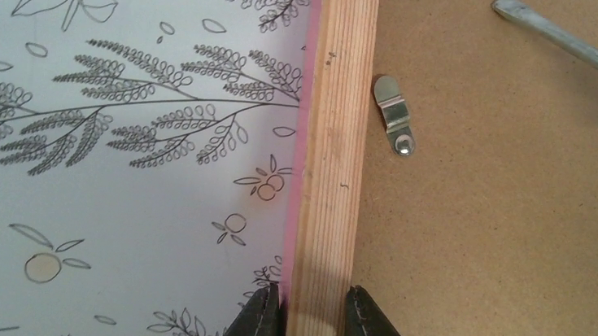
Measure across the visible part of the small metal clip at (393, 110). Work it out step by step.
Real span ≈ 2.5 cm
Endpoints: (382, 76), (408, 155)
Span in pixels = √((408 − 382)² + (155 − 76)²) = 83 px
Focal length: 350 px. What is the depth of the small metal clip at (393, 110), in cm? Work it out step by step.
Distance = focal length × real span / span in pixels = 350 × 2.5 / 83 = 10.5 cm
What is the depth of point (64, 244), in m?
0.094
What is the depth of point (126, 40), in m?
0.098
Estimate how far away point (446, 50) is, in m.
0.110
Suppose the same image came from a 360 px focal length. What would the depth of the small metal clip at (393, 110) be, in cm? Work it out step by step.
Distance = focal length × real span / span in pixels = 360 × 2.5 / 83 = 10.8 cm
